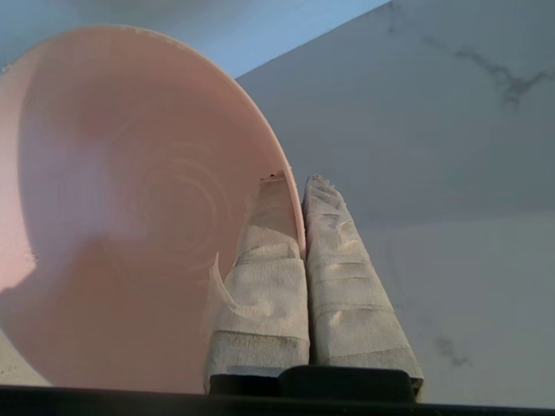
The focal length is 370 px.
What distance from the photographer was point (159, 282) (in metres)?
0.182

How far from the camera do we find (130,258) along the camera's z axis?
0.183 m

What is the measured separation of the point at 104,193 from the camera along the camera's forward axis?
0.179 meters

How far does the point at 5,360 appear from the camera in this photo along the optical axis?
1.167ft

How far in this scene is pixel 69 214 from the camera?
6.83 inches

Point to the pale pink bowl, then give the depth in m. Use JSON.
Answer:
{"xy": [108, 201], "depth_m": 0.180}

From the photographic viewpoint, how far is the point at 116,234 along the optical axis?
0.598 feet

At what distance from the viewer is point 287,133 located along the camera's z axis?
455 millimetres

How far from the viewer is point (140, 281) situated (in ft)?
0.599
